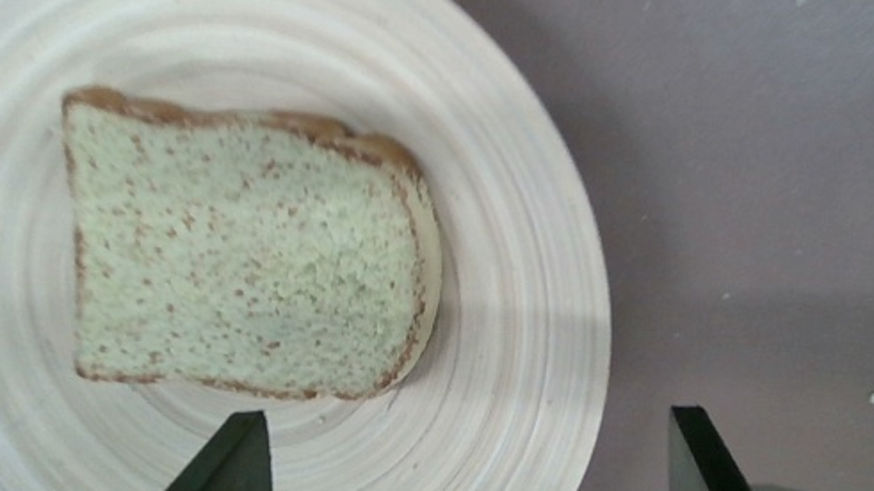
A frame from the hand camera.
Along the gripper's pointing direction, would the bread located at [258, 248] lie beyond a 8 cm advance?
yes
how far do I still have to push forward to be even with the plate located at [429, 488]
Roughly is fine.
10 cm
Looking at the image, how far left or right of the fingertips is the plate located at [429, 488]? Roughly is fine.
2 cm to the left
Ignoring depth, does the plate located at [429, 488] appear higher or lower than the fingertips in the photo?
lower
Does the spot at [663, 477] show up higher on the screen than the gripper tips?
no
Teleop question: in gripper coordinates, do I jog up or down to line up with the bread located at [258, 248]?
up
